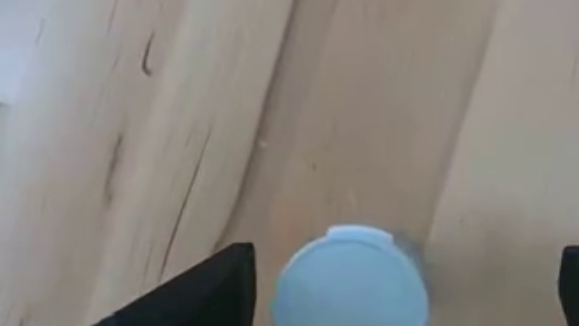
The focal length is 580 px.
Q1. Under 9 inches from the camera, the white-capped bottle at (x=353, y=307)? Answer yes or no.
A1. Yes

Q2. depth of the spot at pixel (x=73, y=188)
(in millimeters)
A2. ~178 millimeters

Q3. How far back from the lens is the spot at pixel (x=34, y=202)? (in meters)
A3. ~0.180 meters

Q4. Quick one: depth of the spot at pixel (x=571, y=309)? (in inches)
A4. ~3.8 inches

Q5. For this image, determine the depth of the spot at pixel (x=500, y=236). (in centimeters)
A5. ~14.5 centimeters

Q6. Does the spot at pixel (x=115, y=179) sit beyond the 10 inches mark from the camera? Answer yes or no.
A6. No

